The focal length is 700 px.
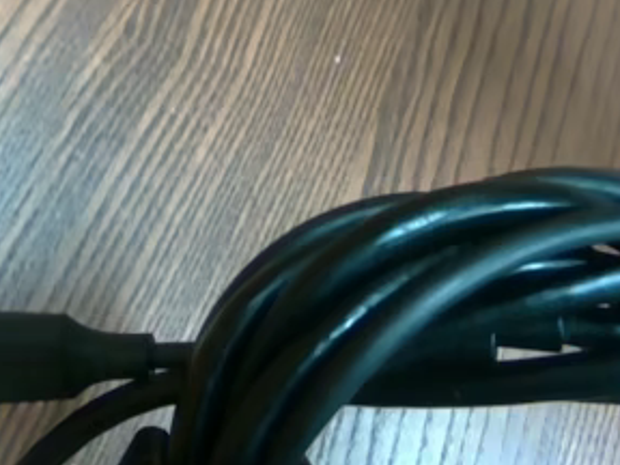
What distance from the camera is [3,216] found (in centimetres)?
19.3

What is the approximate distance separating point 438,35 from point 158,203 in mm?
126

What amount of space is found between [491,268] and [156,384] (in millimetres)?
58

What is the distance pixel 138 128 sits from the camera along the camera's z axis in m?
0.21

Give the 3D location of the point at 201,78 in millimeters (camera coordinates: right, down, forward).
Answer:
(-36, -50, 224)

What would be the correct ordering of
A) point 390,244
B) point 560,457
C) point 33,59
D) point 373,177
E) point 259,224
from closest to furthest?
point 390,244 < point 33,59 < point 259,224 < point 373,177 < point 560,457

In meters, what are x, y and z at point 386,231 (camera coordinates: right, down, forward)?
(0.009, 0.000, 0.088)

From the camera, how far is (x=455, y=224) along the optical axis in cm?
9.1

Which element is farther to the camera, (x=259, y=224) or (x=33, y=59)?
(x=259, y=224)

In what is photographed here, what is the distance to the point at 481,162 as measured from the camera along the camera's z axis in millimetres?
269

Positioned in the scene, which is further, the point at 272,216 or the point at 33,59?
the point at 272,216

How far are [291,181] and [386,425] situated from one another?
8.8cm

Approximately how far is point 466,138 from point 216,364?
200mm

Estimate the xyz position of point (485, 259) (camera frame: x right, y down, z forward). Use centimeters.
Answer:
(2.1, 0.3, 8.7)

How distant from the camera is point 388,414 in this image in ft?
0.79

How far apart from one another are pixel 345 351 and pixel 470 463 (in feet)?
0.63

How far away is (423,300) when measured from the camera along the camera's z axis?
0.08 m

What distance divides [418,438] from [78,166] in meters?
0.14

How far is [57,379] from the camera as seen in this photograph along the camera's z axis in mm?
118

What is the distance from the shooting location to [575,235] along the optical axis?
90 mm

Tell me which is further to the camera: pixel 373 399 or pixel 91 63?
pixel 91 63

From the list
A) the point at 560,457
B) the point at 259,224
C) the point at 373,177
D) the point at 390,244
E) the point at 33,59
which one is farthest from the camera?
the point at 560,457

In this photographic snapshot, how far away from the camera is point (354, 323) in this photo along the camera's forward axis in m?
0.08
